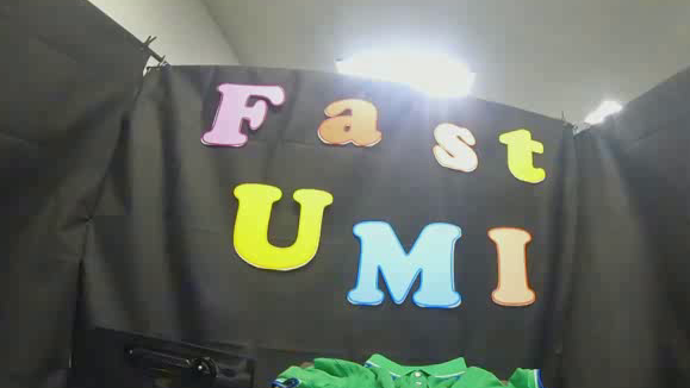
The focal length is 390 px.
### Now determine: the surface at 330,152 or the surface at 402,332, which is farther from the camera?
the surface at 330,152

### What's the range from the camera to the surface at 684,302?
71.5cm

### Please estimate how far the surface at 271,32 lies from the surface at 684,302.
294.2cm

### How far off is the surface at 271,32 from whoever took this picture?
264.7cm

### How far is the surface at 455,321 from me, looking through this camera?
111.2cm

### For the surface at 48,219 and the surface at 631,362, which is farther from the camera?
the surface at 48,219

